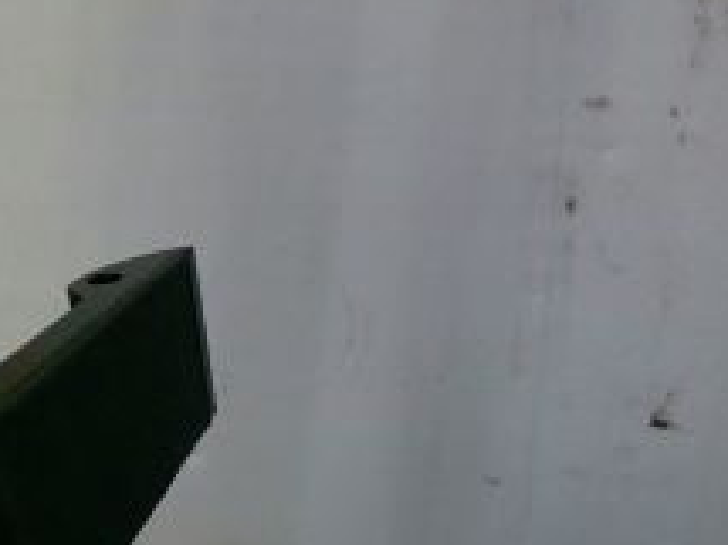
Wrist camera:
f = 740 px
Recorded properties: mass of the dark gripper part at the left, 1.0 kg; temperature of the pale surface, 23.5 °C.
<question>Range to point column 255, row 116?</question>
<answer>233 mm</answer>
<question>Estimate the camera's range to point column 289, row 302.</question>
<answer>241 mm</answer>
<question>Estimate depth: the stained sheet at pixel column 485, row 157.</question>
<answer>222 mm</answer>
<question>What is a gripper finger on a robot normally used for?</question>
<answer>Grasping and holding objects</answer>
<question>Let me know the depth of point column 489, row 76.</question>
<answer>217 mm</answer>
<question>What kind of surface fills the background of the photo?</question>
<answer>A pale, marked, flat surface</answer>
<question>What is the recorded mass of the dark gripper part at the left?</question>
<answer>The recorded mass of the dark gripper part is 1.0 kg.</answer>
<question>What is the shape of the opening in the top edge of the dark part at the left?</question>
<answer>The opening appears as a small oval.</answer>
